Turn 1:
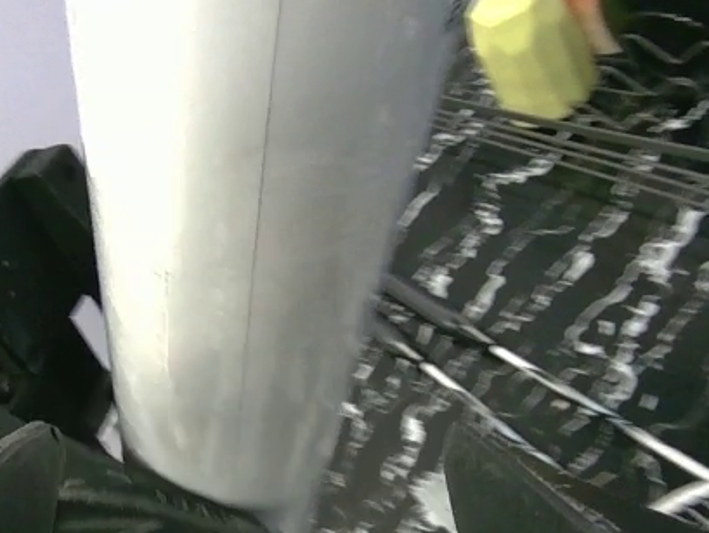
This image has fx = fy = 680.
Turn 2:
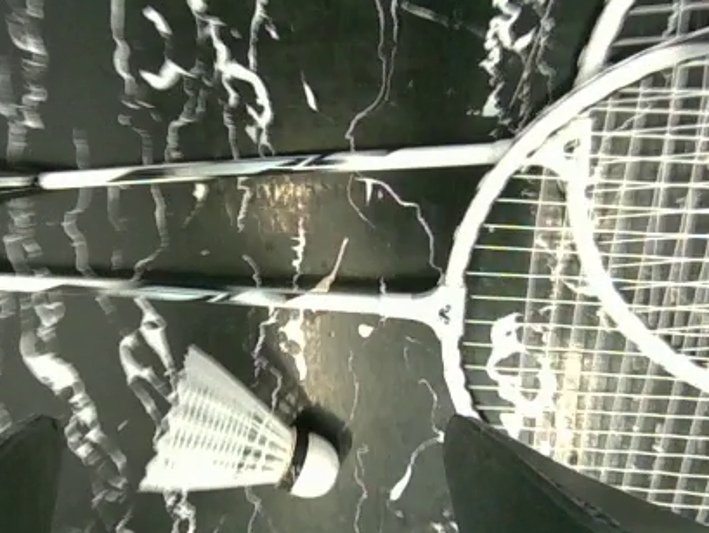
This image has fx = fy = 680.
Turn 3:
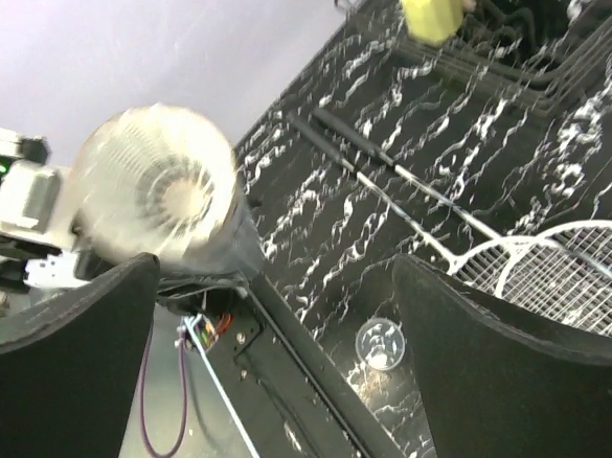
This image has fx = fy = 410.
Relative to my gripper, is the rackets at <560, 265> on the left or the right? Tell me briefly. Should be right.
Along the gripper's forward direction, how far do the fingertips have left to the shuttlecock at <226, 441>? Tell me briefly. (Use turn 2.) Around 7.0 centimeters to go.
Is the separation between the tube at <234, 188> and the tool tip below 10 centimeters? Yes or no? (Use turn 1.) Yes
